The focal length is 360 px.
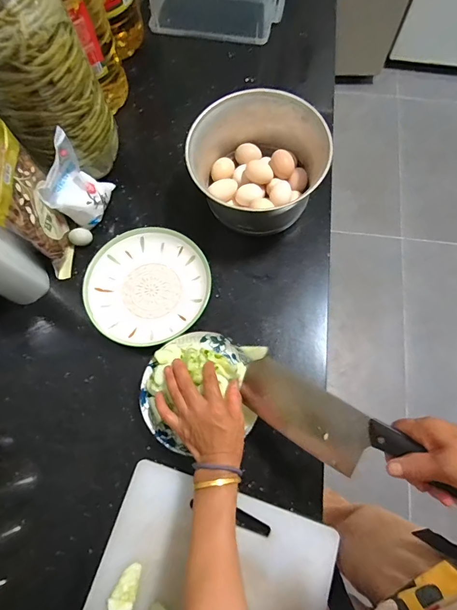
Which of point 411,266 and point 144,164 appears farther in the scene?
point 411,266

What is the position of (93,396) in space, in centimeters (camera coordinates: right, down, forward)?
(-21.0, 14.2, 56.5)

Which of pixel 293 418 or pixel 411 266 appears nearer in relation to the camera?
pixel 293 418

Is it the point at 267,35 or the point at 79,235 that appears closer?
the point at 79,235

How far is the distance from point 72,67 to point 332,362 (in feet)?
3.851

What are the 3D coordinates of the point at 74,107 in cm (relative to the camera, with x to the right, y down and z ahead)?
(-23.1, -29.7, 54.6)

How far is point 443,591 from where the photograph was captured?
15.74 inches

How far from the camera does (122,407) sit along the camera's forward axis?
0.556m

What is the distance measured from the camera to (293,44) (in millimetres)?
858

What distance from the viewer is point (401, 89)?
1.659m

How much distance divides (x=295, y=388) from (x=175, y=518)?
252 mm

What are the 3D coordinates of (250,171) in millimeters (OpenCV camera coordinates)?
(39, -230, 626)

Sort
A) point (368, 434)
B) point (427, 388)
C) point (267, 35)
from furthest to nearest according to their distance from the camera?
point (427, 388), point (267, 35), point (368, 434)

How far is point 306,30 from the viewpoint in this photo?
2.762 ft

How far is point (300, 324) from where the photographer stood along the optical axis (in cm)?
59.4

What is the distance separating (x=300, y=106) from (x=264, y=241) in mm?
219

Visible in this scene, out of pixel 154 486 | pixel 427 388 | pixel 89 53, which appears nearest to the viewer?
pixel 154 486

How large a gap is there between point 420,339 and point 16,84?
4.595 ft

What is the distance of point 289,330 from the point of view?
23.29 inches

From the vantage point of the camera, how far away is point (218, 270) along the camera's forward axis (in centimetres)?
62.5

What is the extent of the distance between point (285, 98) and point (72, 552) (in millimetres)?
736

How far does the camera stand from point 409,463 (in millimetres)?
360

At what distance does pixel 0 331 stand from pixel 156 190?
362 millimetres
